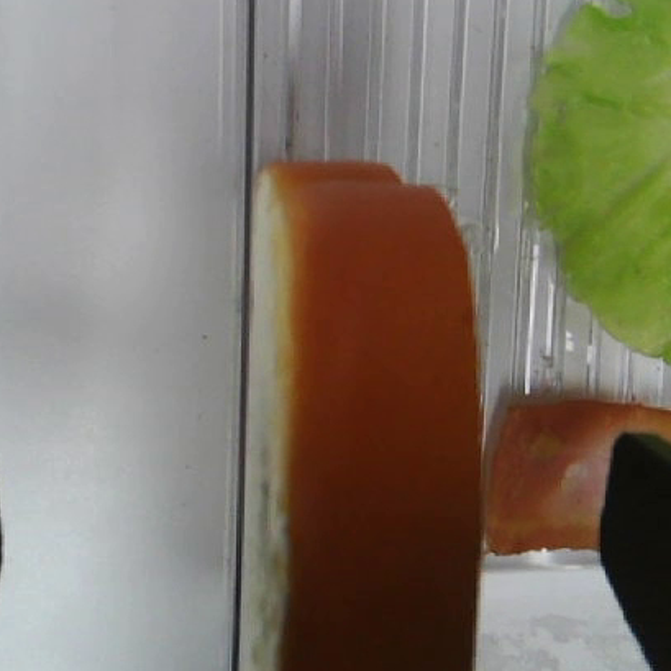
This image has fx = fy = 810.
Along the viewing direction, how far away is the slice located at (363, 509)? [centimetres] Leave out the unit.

8

